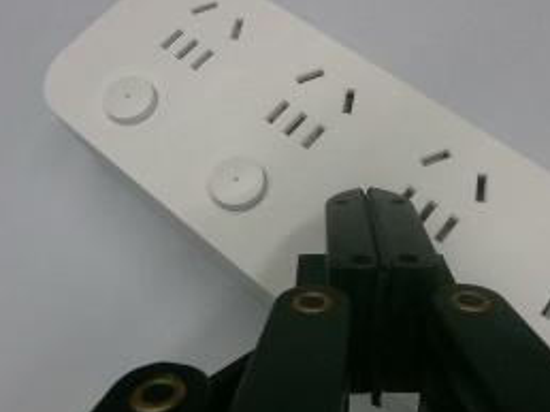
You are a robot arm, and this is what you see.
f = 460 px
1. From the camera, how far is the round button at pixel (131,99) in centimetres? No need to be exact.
13 cm
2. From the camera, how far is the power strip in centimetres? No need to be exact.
12 cm
